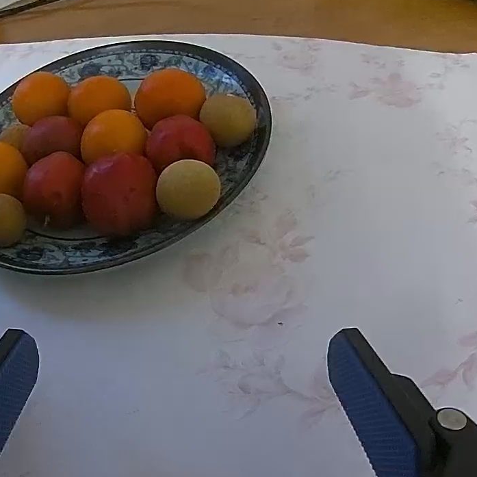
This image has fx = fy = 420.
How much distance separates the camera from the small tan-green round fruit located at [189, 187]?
15.6 centimetres
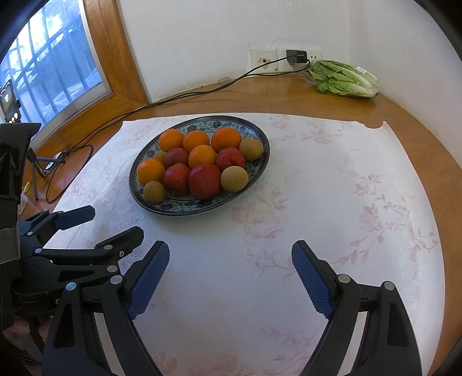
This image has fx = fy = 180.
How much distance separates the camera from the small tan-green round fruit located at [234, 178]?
15.4 centimetres
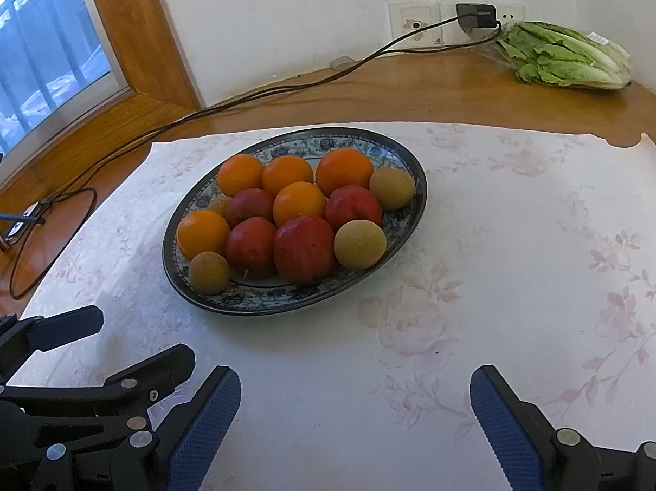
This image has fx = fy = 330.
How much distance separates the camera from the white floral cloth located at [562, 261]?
16.2 centimetres
